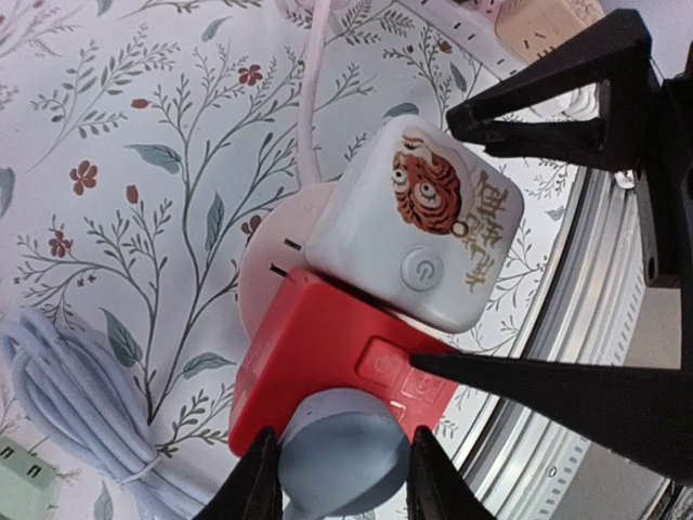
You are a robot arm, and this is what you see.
(1) Ignoring left-right and up-down, how far ahead of the fingers along the gripper's pointing direction is the red cube socket? In millimetres, please.
Solution: 17 millimeters
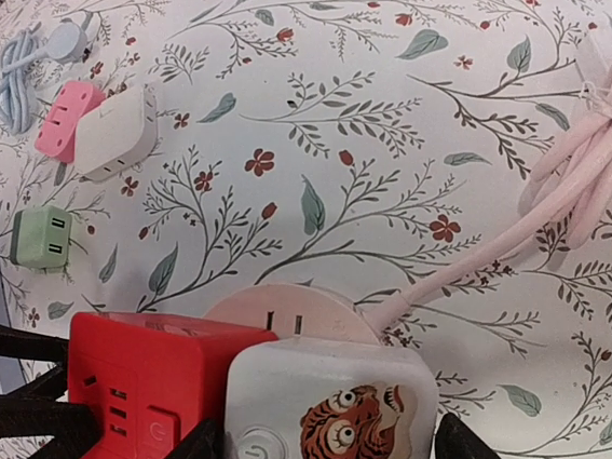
(2) Ignoring left-right and up-down, how far ahead of the fingers along the gripper's pointing direction is the red adapter @ (150, 373)? In millimetres, please.
Solution: 9 millimeters
